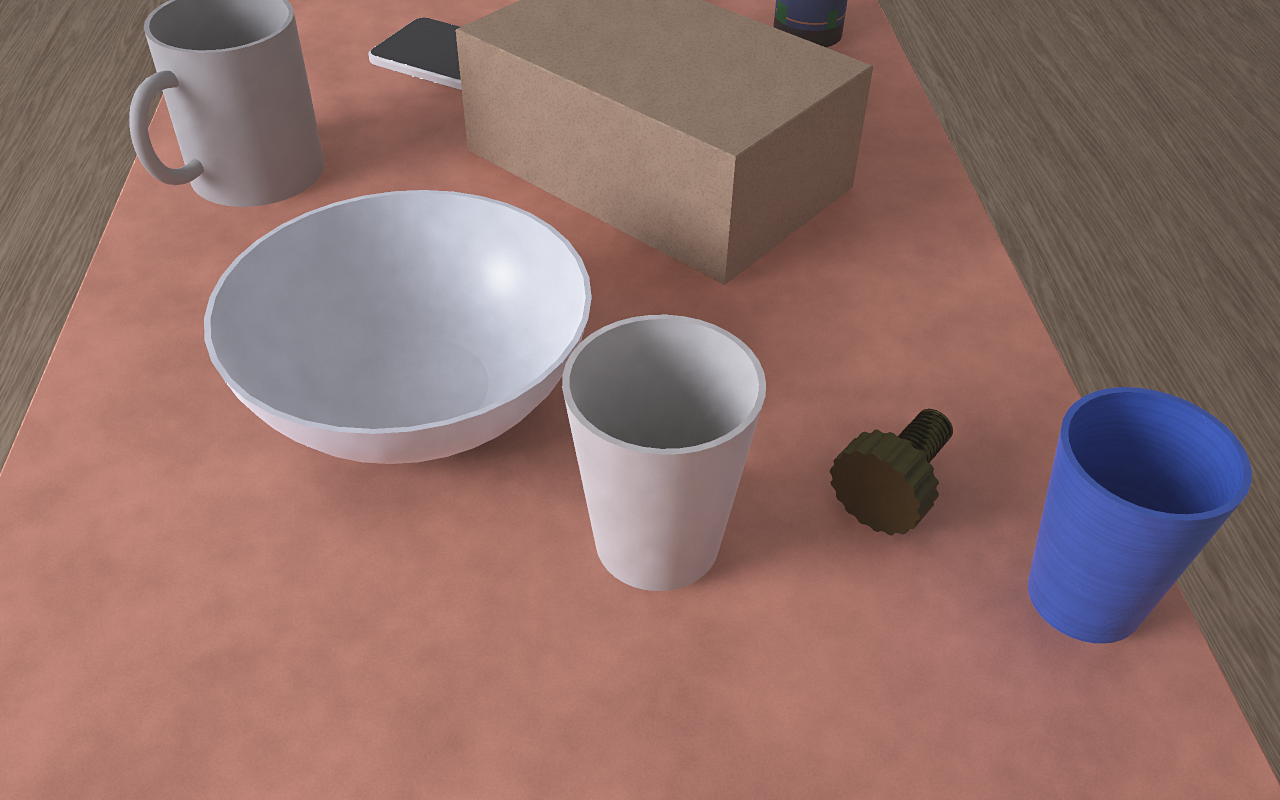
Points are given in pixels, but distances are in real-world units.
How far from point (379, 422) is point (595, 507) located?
0.503ft

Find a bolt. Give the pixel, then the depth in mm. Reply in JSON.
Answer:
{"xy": [892, 473], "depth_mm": 516}

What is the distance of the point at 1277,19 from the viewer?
2.795 metres

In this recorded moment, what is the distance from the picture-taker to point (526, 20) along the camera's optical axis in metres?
0.729

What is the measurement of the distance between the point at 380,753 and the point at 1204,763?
33.2cm

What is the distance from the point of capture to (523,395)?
1.706ft

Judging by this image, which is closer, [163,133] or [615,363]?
[615,363]

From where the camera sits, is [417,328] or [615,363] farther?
[417,328]

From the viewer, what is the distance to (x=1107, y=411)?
1.584 feet

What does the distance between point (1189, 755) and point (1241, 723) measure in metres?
0.031

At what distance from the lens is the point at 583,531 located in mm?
544

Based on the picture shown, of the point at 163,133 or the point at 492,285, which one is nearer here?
the point at 492,285

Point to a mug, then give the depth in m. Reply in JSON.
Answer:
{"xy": [231, 100], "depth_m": 0.679}

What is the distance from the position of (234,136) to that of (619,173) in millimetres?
235

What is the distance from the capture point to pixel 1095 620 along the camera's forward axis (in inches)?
19.27

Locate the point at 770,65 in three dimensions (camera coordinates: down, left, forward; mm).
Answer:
(-202, -79, 692)

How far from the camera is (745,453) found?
471 millimetres

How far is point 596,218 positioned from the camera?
2.384 ft

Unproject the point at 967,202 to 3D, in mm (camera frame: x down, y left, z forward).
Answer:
(-129, -213, 746)
